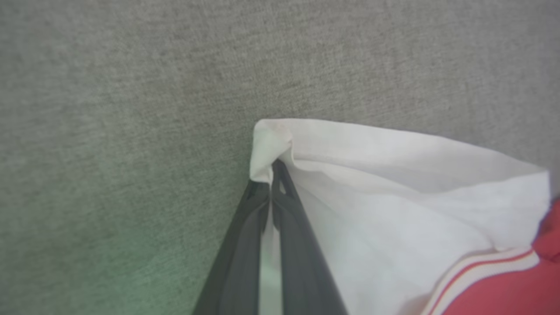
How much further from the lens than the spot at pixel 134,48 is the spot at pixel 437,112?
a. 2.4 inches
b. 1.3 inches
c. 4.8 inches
b
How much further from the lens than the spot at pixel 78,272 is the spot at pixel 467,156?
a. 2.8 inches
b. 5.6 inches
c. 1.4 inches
c
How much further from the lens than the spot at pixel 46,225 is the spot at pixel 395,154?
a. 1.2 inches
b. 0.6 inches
a
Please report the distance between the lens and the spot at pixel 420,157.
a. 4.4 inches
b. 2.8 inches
a
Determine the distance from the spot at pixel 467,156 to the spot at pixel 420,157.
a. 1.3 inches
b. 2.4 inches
a
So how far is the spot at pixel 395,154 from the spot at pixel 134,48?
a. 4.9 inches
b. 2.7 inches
a
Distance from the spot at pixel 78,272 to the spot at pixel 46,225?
0.9 inches
